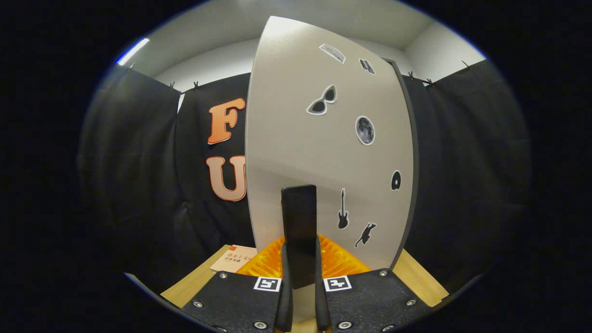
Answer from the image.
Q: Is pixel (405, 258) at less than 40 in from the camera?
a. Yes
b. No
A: a. Yes
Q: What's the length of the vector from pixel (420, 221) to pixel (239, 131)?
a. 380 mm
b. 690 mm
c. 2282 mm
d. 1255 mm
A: d. 1255 mm
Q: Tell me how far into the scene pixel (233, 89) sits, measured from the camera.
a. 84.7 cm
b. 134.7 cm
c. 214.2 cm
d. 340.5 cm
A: a. 84.7 cm
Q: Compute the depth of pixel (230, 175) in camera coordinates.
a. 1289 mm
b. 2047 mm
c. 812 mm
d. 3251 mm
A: c. 812 mm
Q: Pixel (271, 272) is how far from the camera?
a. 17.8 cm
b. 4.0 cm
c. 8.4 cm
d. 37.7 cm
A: c. 8.4 cm
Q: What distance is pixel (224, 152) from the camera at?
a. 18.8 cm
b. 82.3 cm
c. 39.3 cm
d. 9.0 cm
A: b. 82.3 cm
